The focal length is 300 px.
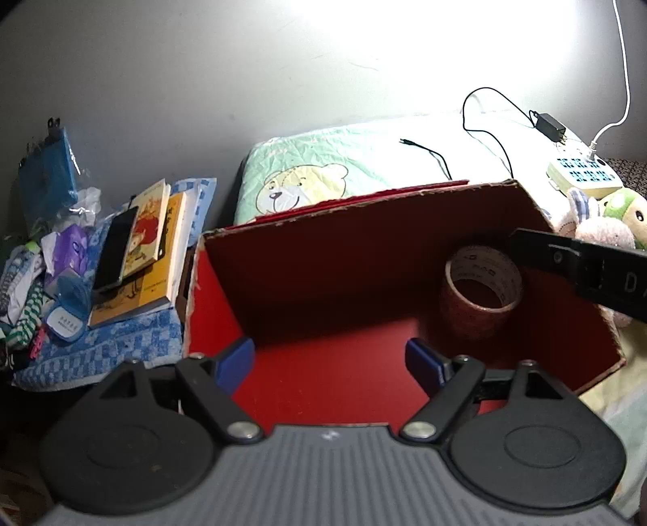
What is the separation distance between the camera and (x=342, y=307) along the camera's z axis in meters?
0.33

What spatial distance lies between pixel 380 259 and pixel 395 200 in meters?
0.07

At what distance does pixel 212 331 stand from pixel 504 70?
0.75m

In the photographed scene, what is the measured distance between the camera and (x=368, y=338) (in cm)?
30.4

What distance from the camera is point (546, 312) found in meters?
0.23

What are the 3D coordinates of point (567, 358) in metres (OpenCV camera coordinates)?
(0.198, 0.076, 0.193)

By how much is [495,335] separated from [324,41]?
1.834ft

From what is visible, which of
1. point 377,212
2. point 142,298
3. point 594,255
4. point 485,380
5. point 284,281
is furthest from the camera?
point 142,298

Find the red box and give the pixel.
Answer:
(324, 263)

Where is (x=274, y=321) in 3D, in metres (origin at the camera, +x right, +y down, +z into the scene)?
(-0.067, 0.057, 0.329)

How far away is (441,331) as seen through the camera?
29.5 cm

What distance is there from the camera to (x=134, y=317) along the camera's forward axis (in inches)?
14.80

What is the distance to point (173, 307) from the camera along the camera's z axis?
37.5cm

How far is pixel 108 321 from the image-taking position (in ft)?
1.22

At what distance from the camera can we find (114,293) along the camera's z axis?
0.40 meters

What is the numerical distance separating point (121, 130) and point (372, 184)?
56.6 cm

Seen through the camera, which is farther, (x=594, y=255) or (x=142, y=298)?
(x=142, y=298)

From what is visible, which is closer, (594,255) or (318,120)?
(594,255)
